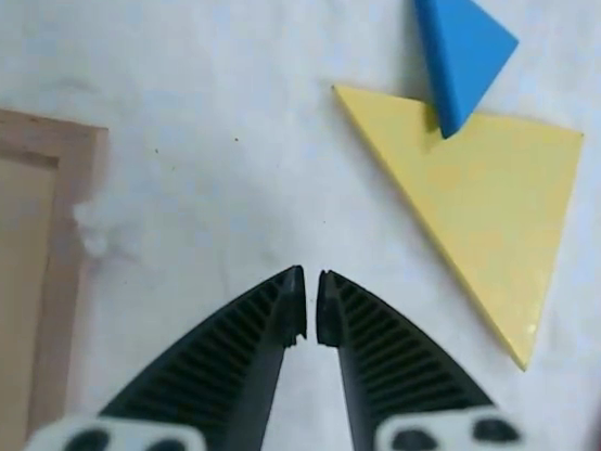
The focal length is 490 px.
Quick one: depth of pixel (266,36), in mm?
139 mm
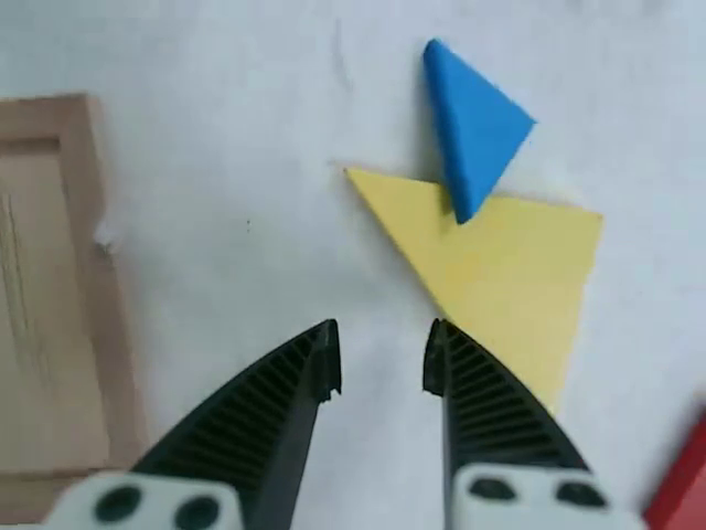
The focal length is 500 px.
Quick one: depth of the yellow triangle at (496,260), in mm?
141 mm
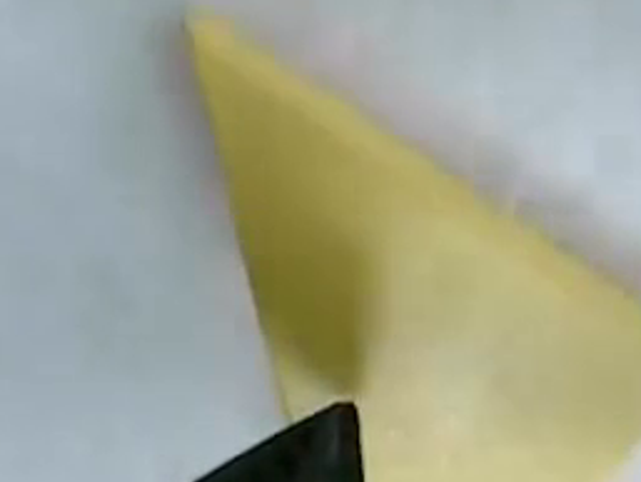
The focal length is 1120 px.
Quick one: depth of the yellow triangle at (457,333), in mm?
130 mm
